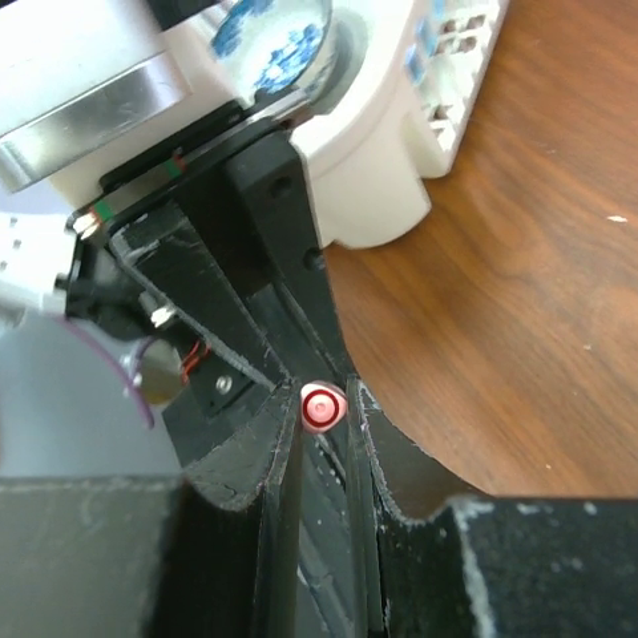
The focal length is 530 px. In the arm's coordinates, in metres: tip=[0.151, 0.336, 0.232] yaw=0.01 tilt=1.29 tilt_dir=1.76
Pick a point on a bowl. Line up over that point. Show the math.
Bowl: at (274, 45)
Where the gripper would land: (520, 461)
Error right in the image: about -0.134 m
Error up in the image: about 0.338 m
Image right, in the arm's axes = (cos(yaw), sin(yaw)) = (cos(0.01), sin(0.01)) = (1.000, 0.010)
Image up, in the arm's axes = (-sin(yaw), cos(yaw)) = (-0.010, 1.000)
Move = error right * image right + error up * image up = -0.134 * (1.000, 0.010) + 0.338 * (-0.010, 1.000) = (-0.137, 0.337) m
New position = tip + move = (0.151, 0.336) + (-0.137, 0.337) = (0.014, 0.673) m
Distance to move = sqrt((-0.137)^2 + 0.337^2) = 0.364 m
Lined up before the move (within 0.02 m)? 0.364 >= 0.02, so no
